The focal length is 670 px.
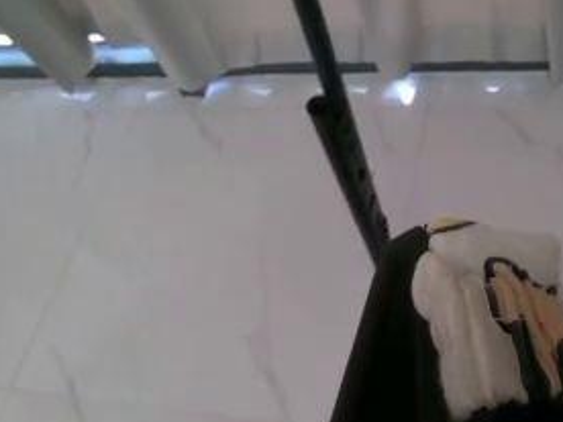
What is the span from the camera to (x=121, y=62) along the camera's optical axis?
1.95 metres

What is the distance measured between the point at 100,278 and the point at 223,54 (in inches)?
25.96

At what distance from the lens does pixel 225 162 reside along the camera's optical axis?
5.518ft

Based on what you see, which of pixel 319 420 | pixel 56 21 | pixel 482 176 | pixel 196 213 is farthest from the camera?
pixel 56 21

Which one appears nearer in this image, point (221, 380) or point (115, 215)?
point (221, 380)

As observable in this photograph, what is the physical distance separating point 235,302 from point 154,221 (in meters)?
0.33

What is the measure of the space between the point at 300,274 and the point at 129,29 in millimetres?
848

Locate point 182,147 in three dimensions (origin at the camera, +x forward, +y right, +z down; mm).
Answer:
(1750, -240, -155)

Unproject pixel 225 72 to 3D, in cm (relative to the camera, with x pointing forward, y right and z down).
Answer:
(184.7, -14.0, -36.5)

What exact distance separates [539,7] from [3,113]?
1.48m

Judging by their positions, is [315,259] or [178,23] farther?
[178,23]

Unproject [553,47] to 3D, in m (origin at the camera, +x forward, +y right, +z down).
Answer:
(1.417, 0.597, -0.358)

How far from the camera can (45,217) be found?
175.0 cm

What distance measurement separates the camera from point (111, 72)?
1.97 m

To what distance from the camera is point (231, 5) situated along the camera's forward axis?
5.497 ft

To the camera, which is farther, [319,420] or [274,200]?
[274,200]

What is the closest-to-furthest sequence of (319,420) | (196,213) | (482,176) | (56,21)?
1. (319,420)
2. (482,176)
3. (196,213)
4. (56,21)

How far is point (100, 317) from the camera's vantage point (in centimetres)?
152.5

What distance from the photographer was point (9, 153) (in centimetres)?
192.2

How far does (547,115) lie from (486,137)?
14.8 cm

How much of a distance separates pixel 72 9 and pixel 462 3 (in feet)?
3.35

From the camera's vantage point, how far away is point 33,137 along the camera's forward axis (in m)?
1.93

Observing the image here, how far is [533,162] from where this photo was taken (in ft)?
4.62
